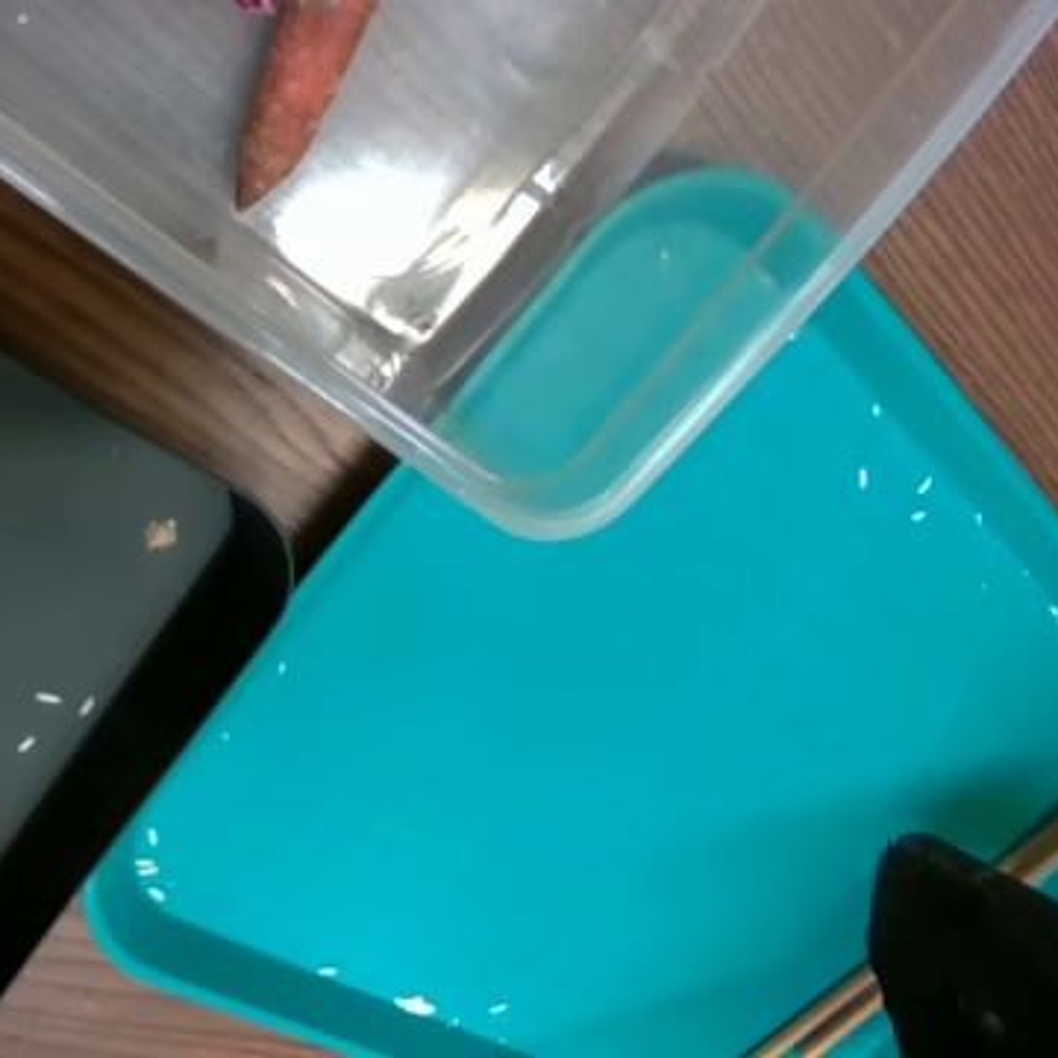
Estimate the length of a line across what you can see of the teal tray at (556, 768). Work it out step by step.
Real size ~ 31.8 cm
Edge pixels: (225, 1009), (1003, 451)
Apparent size = sqrt((1003 - 225)**2 + (1009 - 451)**2) = 957 px
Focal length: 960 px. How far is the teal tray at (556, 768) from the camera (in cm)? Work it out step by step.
Depth = focal length * real size / apparent size = 960 * 31.8 / 957 = 31.9 cm
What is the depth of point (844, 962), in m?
0.424
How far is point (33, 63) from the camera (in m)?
0.207
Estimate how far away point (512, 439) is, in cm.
27.3
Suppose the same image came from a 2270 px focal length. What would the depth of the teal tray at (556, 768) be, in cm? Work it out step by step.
Depth = focal length * real size / apparent size = 2270 * 31.8 / 957 = 75.4 cm
